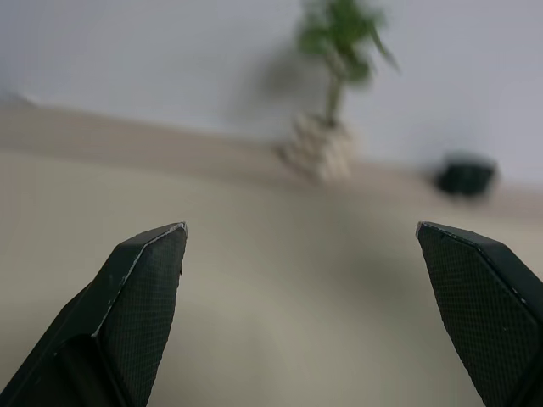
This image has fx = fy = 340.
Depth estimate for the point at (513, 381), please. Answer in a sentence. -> From the lens, the point at (513, 381) is about 0.062 meters away.
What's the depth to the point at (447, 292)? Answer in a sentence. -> Measured from the camera, the point at (447, 292) is 0.086 meters away.
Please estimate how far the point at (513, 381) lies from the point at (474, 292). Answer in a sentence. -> distance from the point at (513, 381) to the point at (474, 292) is roughly 0.018 meters
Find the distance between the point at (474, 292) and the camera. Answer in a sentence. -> Along the camera's viewing axis, the point at (474, 292) is 0.074 meters out.
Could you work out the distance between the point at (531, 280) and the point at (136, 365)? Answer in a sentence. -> The distance separating the point at (531, 280) and the point at (136, 365) is roughly 0.080 meters.
